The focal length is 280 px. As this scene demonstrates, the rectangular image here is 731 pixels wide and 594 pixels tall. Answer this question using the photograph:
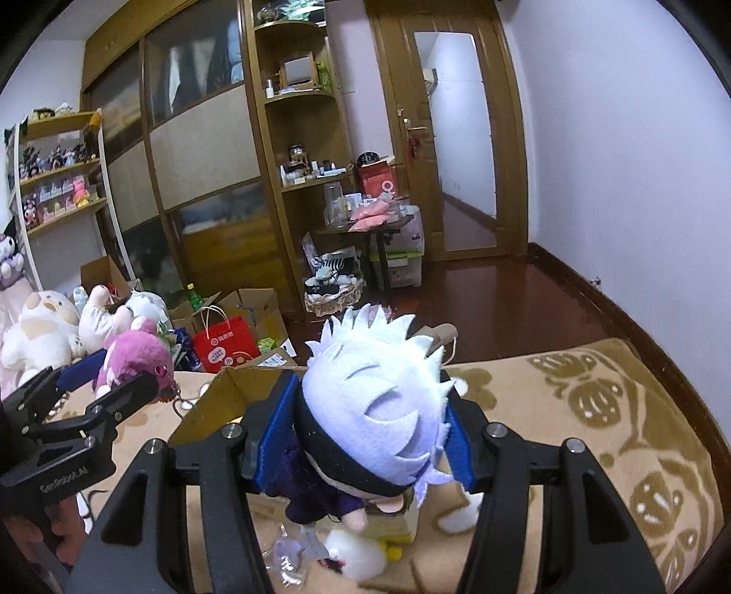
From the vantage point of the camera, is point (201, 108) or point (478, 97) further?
point (478, 97)

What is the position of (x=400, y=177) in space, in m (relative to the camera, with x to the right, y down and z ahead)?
(0.227, -0.795, 1.641)

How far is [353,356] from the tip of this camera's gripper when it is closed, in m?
0.031

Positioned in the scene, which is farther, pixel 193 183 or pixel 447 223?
pixel 447 223

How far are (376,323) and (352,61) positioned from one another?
6.318 feet

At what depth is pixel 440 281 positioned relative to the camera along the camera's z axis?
5.519 ft

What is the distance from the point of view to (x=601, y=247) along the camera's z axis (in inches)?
40.67

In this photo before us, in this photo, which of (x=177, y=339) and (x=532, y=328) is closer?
(x=177, y=339)

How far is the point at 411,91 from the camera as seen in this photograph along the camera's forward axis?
138.0cm

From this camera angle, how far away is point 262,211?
50.16 inches

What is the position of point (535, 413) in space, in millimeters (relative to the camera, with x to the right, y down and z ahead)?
(216, 138, 288)

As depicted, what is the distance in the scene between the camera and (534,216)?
66.64 inches

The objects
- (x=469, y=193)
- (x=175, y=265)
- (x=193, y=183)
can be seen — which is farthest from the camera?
(x=469, y=193)

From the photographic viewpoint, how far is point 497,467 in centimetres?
6.0

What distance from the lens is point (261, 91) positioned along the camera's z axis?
3.024ft

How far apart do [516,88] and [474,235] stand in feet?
3.771

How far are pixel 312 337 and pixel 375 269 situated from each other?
1.749ft

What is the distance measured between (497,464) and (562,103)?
1807 millimetres

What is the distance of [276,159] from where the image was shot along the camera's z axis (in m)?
1.109

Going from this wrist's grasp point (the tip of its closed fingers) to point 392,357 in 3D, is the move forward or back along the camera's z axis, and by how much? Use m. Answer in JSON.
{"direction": "back", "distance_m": 0.028}

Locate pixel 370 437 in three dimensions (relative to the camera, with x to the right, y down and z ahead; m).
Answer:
(0.002, 0.044, 0.085)

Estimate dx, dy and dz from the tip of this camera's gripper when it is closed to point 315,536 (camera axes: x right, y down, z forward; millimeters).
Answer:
(-51, 203, 84)

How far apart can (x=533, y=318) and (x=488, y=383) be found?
1.094m

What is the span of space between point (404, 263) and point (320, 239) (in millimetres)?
472

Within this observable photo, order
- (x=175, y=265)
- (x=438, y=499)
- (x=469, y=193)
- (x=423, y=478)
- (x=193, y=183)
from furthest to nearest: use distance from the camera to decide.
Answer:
1. (x=469, y=193)
2. (x=175, y=265)
3. (x=193, y=183)
4. (x=438, y=499)
5. (x=423, y=478)

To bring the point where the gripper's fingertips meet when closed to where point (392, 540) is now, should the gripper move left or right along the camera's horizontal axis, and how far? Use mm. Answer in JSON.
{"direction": "right", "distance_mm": 25}

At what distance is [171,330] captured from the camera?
100.6cm
